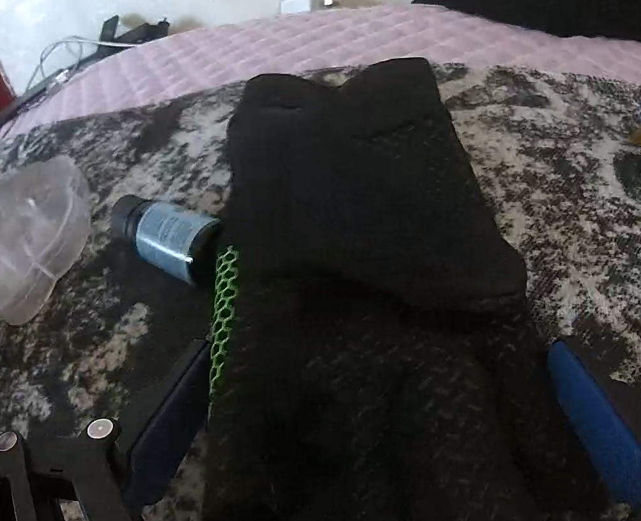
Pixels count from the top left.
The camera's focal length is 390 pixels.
the blue label near (x=167, y=238) observed depth - 5.4 inches
viewer distance to point (x=542, y=438) - 3.2 inches
point (x=544, y=300) distance from viewpoint - 4.4 inches
viewer distance to point (x=549, y=319) - 4.2 inches
est. distance point (x=234, y=149) to the blue label near (x=167, y=238) - 1.7 inches
larger camera distance point (x=231, y=37) or point (x=234, y=149) - point (x=231, y=37)
point (x=543, y=219) camera range - 5.1 inches
point (x=539, y=53) z-depth - 8.0 inches
